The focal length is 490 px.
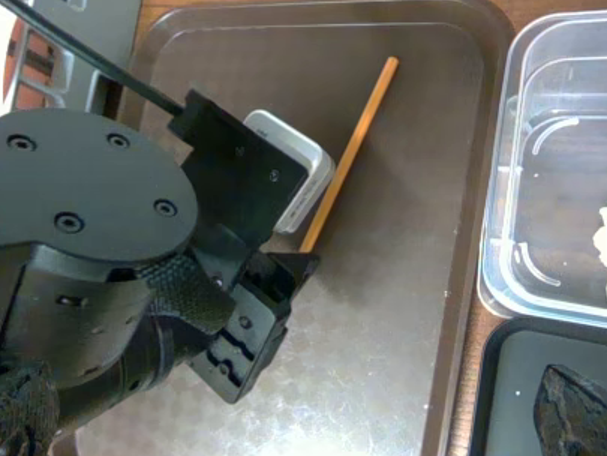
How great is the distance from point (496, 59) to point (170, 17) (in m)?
0.268

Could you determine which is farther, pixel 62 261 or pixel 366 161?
pixel 366 161

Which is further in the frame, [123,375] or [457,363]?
[457,363]

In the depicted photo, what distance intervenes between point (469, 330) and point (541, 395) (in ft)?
0.715

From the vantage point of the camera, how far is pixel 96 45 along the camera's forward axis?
0.398 meters

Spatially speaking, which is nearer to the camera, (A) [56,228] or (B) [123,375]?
(A) [56,228]

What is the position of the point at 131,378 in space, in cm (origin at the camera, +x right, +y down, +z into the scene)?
(-6.5, 5.7, 18.0)

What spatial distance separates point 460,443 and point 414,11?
0.283 meters

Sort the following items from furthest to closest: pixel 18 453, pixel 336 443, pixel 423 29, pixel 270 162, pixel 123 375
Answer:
pixel 423 29 → pixel 336 443 → pixel 270 162 → pixel 123 375 → pixel 18 453

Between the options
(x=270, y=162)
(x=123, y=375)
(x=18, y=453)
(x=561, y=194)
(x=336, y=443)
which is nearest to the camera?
(x=18, y=453)

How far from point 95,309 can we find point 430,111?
27.0 cm

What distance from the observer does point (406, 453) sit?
0.298m

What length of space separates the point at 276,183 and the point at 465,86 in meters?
0.186

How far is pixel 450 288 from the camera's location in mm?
306

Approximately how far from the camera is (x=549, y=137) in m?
0.296

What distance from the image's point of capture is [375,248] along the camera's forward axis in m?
0.327

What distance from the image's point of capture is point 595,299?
274 mm

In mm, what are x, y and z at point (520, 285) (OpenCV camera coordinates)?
(127, 34, 288)

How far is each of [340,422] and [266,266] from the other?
5.65 inches

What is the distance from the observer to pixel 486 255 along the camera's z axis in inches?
11.54

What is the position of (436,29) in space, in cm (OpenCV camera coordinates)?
(9.1, -13.6, 33.4)

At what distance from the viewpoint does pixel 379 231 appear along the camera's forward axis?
1.076ft

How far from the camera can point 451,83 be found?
32.5cm
